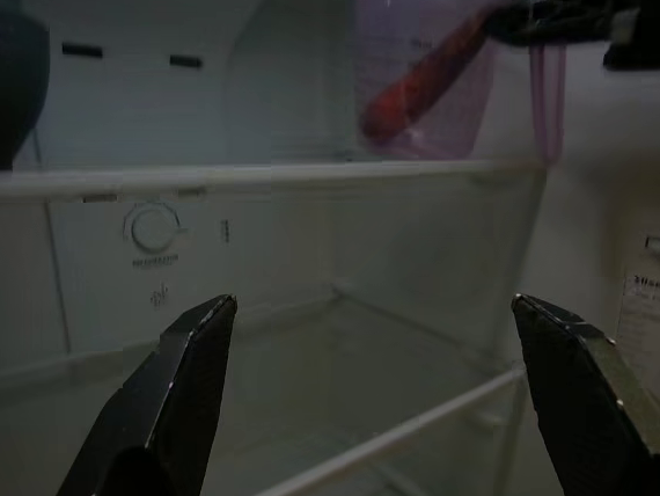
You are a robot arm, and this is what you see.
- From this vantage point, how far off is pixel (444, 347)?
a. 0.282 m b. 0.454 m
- b.
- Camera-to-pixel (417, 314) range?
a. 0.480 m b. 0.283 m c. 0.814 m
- a.
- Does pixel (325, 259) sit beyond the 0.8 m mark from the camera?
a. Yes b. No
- b.
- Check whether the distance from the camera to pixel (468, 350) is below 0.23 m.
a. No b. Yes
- a.
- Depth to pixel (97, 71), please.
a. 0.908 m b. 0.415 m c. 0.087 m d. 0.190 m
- b.
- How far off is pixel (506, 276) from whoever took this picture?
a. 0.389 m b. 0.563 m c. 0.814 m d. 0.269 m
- a.
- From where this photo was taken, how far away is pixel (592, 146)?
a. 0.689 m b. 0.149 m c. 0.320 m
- c.
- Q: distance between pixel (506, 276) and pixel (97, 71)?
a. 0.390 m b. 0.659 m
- a.
